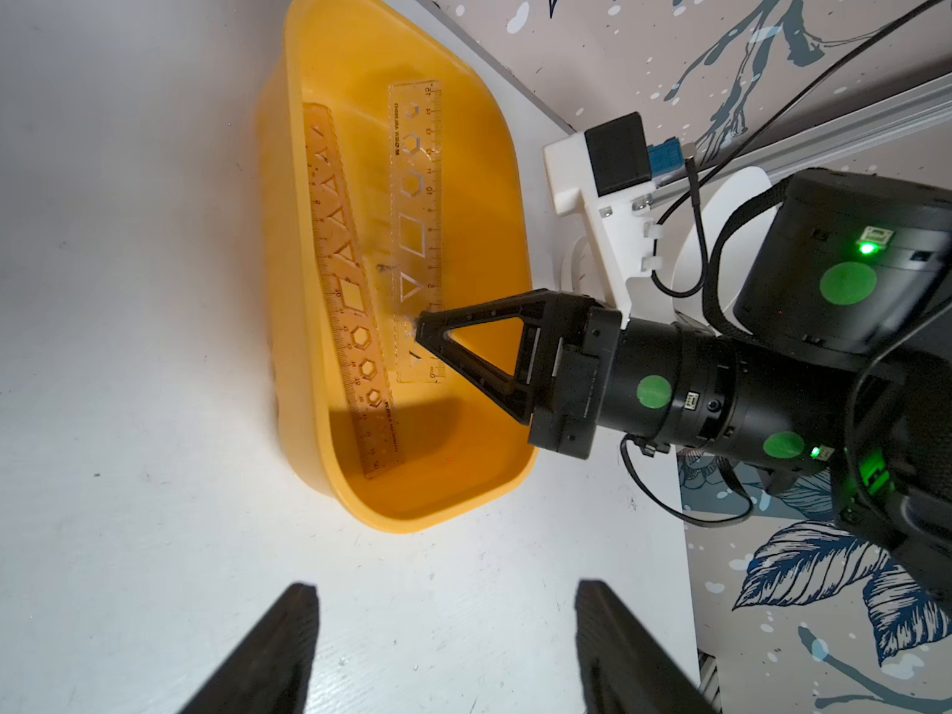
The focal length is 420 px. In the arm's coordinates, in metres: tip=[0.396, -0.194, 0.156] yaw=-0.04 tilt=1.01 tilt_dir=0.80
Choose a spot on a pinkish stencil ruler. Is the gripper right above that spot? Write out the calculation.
Pinkish stencil ruler: at (350, 289)
Where the gripper would land: (223, 529)
Error right in the image ≈ 0.056 m
Error up in the image ≈ 0.122 m
Image right, in the arm's axes = (cos(yaw), sin(yaw)) = (cos(-0.04), sin(-0.04)) = (0.999, -0.040)
Image up, in the arm's axes = (-sin(yaw), cos(yaw)) = (0.040, 0.999)
Move = error right * image right + error up * image up = 0.056 * (0.999, -0.040) + 0.122 * (0.040, 0.999) = (0.061, 0.120) m
New position = tip + move = (0.396, -0.194) + (0.061, 0.120) = (0.457, -0.074) m
Distance to move = sqrt(0.061^2 + 0.120^2) = 0.135 m
Lined up (within 0.02 m)? 0.135 >= 0.02, so no
